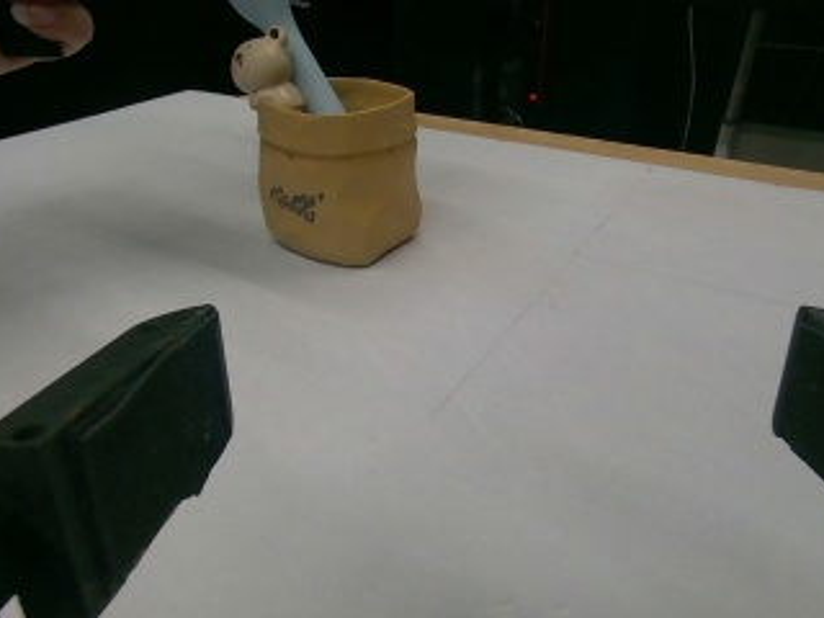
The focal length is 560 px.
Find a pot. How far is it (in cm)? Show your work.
Location: (338, 173)
Edge pixels: (258, 177), (415, 168)
Span in pixels = √((415 - 258)² + (177 - 168)²) = 157 px
Real span ≈ 7.8 cm
Distance from the camera = focal length × real span / span in pixels = 560 × 7.8 / 157 = 27.8 cm
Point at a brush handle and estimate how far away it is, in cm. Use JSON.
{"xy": [302, 63], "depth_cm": 26.3}
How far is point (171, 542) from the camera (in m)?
0.156
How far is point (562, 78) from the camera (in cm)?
172.1
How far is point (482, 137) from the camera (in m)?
0.460
